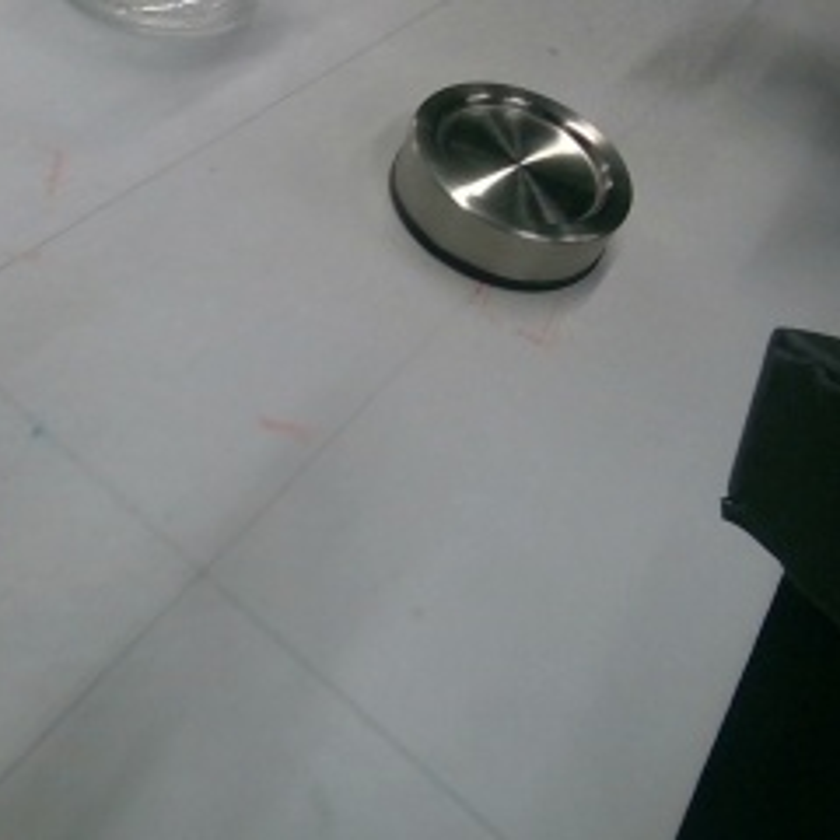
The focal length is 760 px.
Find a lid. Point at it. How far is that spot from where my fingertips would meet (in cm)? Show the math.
Where the fingertips would meet: pixel (341, 387), depth ~ 10.8 cm
Lid: pixel (512, 183), depth ~ 22.5 cm
Ahead = object depth - fingertip depth = 22.5 - 10.8 = 11.7 cm
Right of the fingertips ~ 5.6 cm
Down from the fingertips ~ -6.6 cm
Total distance = sqrt(ahead**2 + right**2 + down**2) = sqrt(11.7**2 + 5.6**2 + (-6.6)**2) = 14.6 cm
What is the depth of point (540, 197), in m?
0.23
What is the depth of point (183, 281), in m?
0.20
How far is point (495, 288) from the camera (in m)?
0.23
